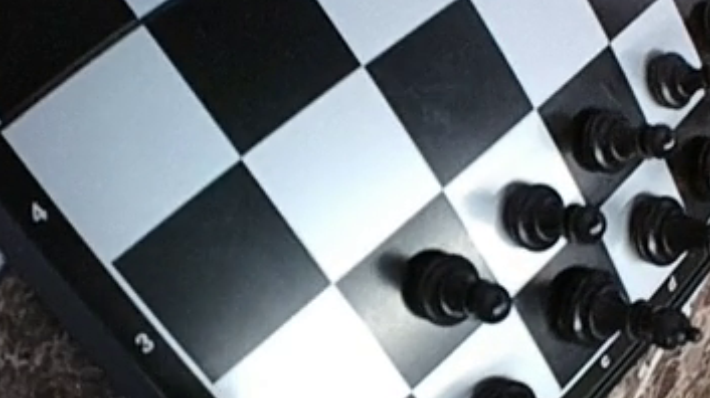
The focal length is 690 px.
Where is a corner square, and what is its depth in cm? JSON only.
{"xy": [224, 270], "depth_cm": 13.2}
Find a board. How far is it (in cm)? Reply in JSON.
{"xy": [232, 43], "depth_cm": 12.6}
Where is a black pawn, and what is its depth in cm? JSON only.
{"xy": [536, 214], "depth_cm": 14.6}
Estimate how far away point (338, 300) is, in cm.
14.1
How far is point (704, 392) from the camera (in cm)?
21.4
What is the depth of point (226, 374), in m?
0.135
